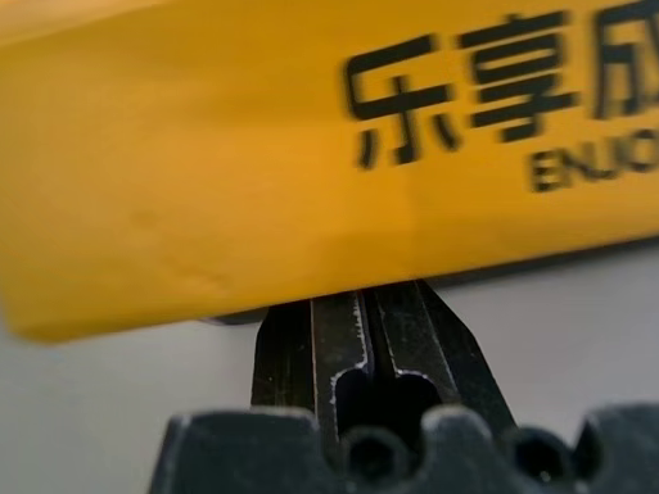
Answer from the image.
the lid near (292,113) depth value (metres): 0.061
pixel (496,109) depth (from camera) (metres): 0.060
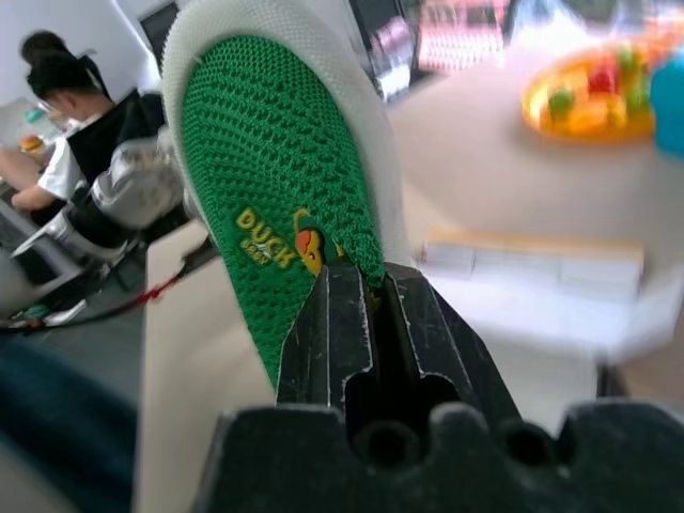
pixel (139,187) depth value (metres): 0.357
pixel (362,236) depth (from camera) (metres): 0.096
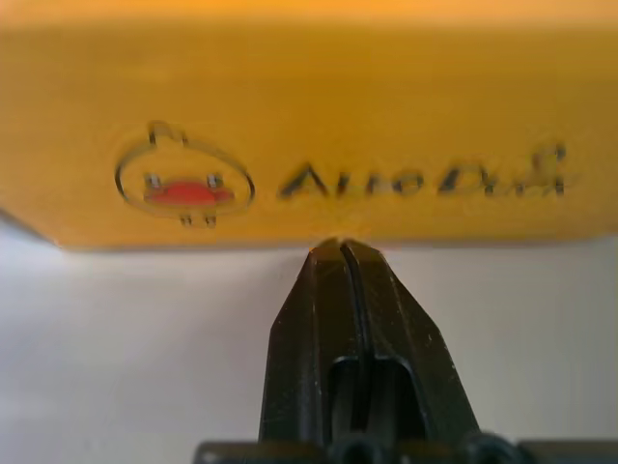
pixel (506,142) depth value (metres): 0.072
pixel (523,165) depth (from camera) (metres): 0.078
